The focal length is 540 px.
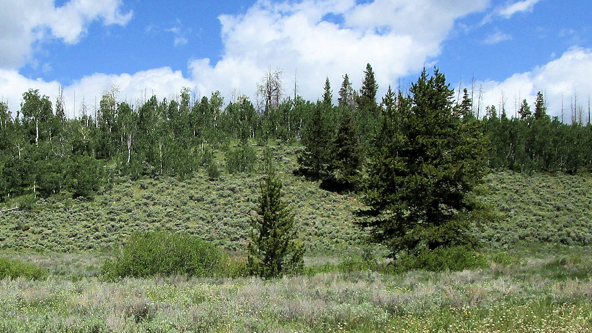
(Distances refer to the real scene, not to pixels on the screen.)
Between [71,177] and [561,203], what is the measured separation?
56259 mm

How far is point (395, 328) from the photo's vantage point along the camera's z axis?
455 inches

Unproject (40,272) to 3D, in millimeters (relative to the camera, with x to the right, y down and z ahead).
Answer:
(-10984, 4637, 22208)

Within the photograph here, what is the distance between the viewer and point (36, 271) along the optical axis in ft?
72.7

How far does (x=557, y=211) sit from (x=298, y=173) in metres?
27.8

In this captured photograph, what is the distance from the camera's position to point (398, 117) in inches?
1108

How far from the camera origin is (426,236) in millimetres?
25894

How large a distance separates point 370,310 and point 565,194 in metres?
68.9

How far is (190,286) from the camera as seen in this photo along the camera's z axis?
17027 millimetres

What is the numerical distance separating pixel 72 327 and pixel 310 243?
122 ft

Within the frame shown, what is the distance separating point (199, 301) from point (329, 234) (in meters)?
36.1

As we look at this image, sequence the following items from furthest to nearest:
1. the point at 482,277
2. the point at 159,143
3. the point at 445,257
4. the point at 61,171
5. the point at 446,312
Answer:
the point at 159,143, the point at 61,171, the point at 445,257, the point at 482,277, the point at 446,312

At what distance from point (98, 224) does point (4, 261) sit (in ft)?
100

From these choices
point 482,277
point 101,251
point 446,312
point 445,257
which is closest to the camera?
point 446,312

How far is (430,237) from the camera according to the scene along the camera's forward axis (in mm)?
25862

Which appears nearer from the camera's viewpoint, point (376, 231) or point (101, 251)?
point (376, 231)

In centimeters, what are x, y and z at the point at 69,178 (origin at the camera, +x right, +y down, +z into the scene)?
(-2762, 175, 6229)

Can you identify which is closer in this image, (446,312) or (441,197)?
(446,312)

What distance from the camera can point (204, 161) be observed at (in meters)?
70.3

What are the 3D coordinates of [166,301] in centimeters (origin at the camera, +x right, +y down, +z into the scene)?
(-334, 338, 1369)

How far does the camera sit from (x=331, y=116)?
79024 millimetres

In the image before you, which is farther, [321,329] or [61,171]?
[61,171]

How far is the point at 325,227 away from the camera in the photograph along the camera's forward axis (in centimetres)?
5137
